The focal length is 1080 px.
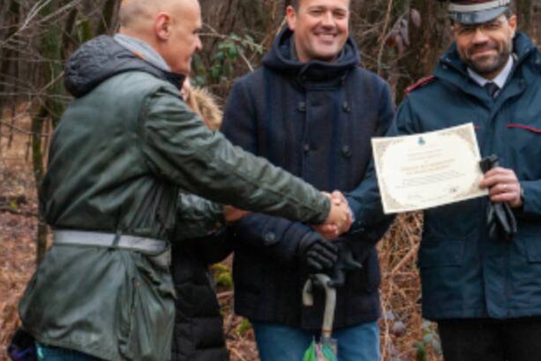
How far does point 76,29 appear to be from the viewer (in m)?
10.2

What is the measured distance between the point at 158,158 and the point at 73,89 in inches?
15.8

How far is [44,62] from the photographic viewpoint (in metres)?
9.08

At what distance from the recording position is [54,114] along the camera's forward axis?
880 cm

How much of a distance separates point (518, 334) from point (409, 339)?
237 cm

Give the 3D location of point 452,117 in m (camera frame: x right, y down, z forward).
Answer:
(0.73, -0.25, 4.32)

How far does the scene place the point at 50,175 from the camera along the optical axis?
12.2 feet

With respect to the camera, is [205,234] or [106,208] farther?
[205,234]

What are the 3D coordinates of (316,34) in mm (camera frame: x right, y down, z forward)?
(191, -599, 4448)

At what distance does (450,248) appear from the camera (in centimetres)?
422

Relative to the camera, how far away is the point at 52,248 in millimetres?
3687

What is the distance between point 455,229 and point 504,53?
0.73 meters

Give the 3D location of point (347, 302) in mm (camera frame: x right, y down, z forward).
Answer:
(316, 499, 4433)

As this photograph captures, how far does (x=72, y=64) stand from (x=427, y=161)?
1430 millimetres

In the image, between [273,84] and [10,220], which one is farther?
[10,220]

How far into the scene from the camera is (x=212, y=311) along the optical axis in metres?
4.45

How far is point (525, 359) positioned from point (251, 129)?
1424mm

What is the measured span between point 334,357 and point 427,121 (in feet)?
3.39

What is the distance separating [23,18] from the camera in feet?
29.7

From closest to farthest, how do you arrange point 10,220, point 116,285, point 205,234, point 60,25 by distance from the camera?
1. point 116,285
2. point 205,234
3. point 60,25
4. point 10,220

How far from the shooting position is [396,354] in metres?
5.77

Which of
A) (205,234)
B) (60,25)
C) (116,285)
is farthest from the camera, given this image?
(60,25)
